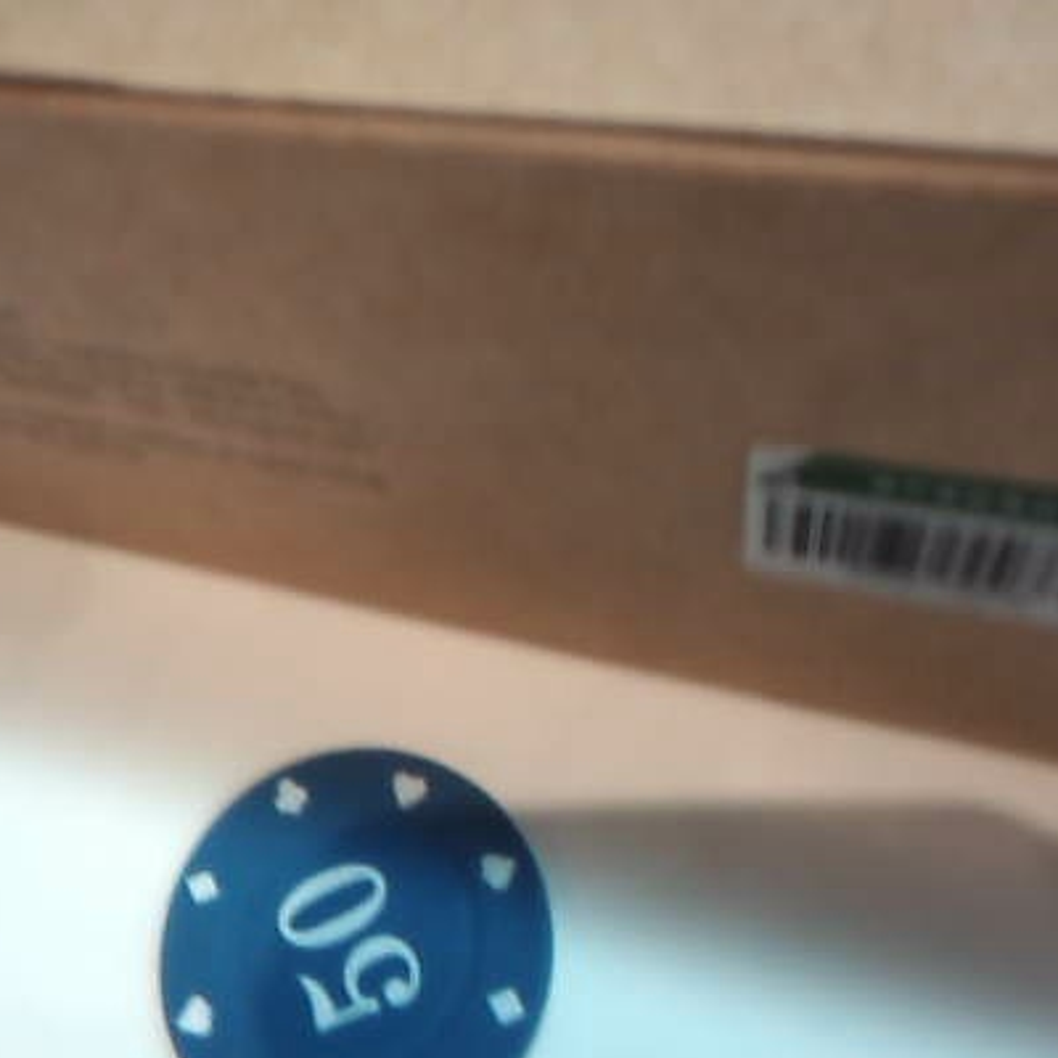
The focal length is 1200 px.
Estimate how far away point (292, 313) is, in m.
0.088
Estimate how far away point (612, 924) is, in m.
0.112
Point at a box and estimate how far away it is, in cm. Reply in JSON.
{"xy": [472, 318], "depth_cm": 8.2}
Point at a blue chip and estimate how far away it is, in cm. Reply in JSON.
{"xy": [361, 919], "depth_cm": 11.6}
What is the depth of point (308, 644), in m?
0.131
